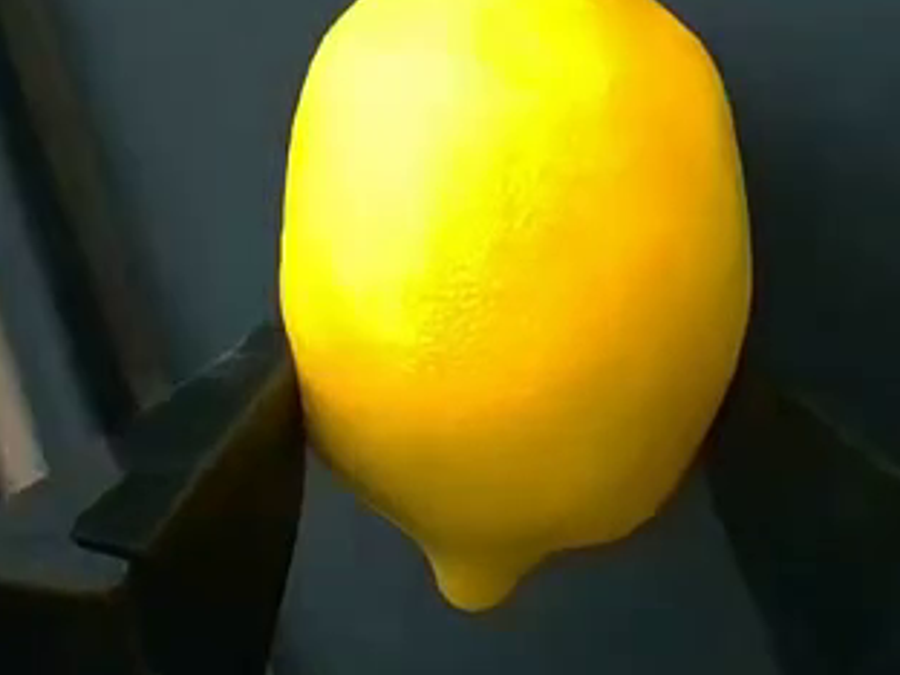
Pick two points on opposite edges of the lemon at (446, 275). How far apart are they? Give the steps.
Real size ~ 4.4 cm
Opposite edges: (285, 310), (744, 211)
Size in the image = sqrt((744 - 285)**2 + (310 - 211)**2) = 470 px
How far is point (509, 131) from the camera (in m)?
0.078
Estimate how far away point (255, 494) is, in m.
0.083
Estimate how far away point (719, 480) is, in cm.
9.7
